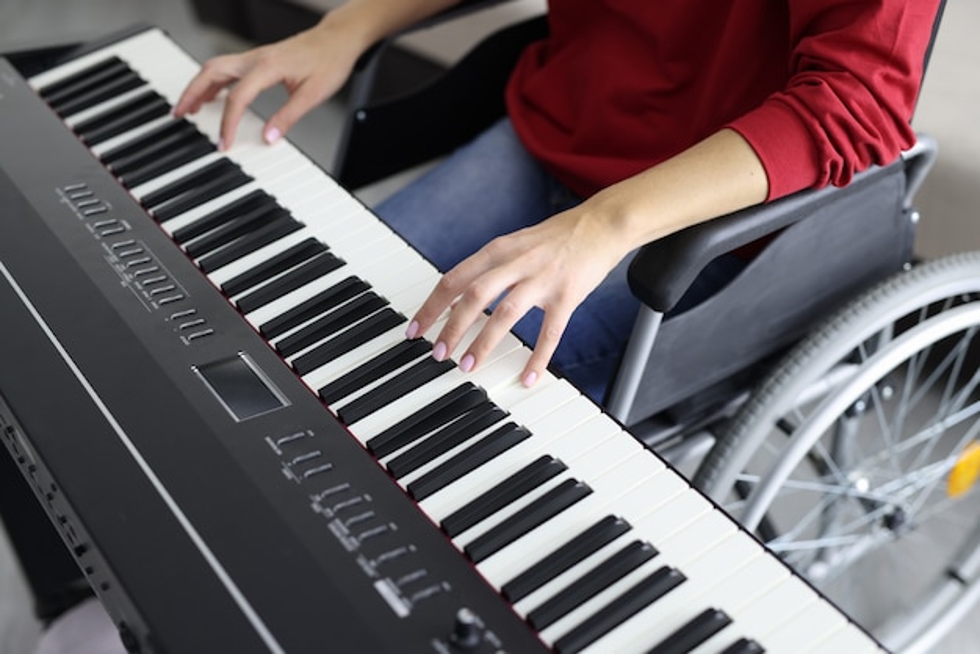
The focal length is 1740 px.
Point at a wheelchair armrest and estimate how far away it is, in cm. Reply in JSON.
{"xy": [745, 229], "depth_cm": 125.1}
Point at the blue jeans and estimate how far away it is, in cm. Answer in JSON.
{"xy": [498, 210], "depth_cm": 157.1}
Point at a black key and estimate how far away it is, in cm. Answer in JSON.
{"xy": [592, 584], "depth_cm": 108.1}
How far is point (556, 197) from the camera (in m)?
1.57
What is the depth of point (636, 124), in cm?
148.5
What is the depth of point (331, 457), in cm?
116.1
